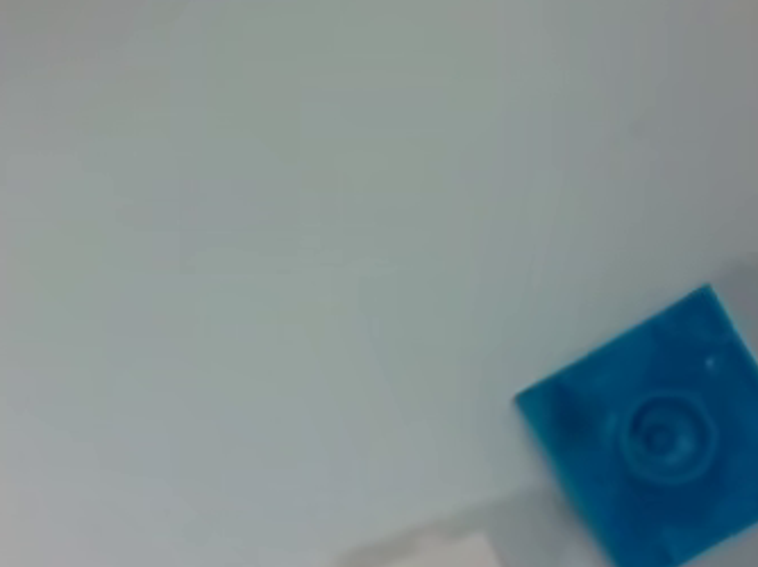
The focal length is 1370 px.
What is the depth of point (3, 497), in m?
0.200
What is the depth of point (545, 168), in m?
0.204
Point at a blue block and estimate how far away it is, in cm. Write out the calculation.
Position in the image: (668, 434)
Edges: (614, 341), (729, 537)
Span in the image = √((729 − 614)² + (537 − 341)²) = 227 px
Physical span ≈ 3.0 cm
Distance = focal length × physical span / span in the image = 1370 × 3.0 / 227 = 18.1 cm
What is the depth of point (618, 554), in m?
0.184
